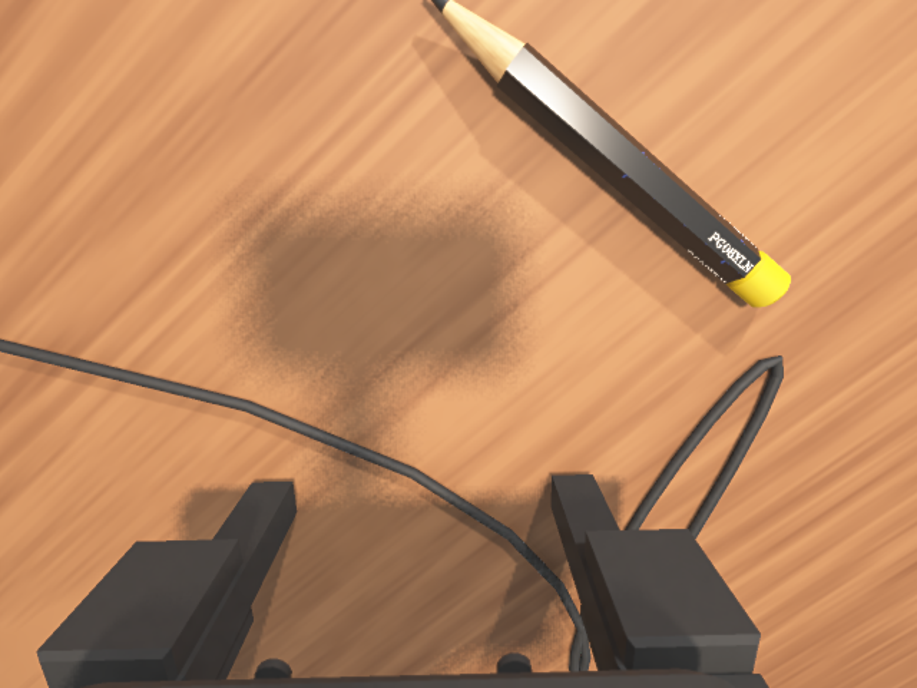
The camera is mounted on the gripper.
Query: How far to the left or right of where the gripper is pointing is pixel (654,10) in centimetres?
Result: right: 5
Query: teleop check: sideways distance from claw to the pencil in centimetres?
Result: right: 4
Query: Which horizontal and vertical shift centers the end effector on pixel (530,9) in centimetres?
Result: right: 2, up: 11
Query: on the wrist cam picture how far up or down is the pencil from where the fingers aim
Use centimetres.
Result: up: 8
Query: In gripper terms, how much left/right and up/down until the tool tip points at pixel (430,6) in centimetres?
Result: right: 0, up: 11
